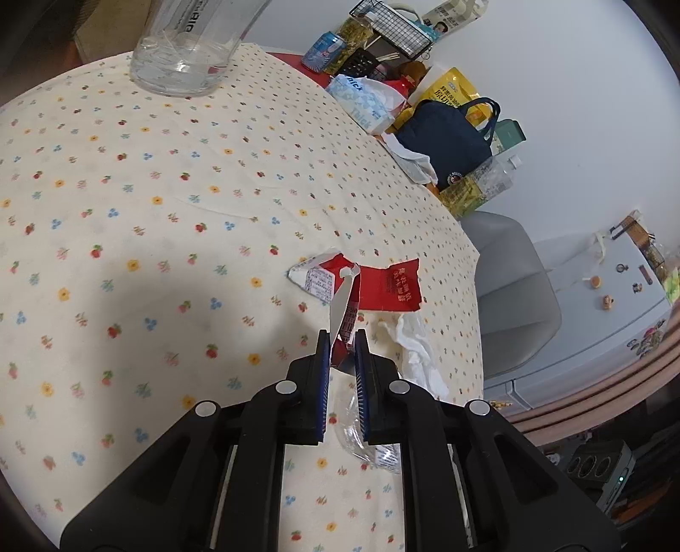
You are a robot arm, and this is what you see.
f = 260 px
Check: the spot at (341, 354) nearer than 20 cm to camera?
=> yes
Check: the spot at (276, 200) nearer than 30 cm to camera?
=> yes
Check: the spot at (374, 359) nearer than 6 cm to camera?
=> no
